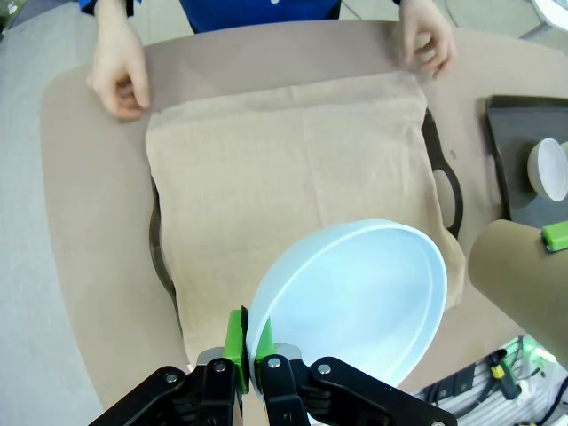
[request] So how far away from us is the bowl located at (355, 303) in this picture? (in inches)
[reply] 6.4 inches
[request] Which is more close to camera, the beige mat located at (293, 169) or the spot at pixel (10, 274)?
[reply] The beige mat located at (293, 169)
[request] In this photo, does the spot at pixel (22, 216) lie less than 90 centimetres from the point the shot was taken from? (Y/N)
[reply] N
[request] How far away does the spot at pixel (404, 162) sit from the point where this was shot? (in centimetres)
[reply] 42.6 centimetres
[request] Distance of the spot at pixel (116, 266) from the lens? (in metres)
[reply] 0.382 metres
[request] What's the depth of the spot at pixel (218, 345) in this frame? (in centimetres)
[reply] 37.5 centimetres
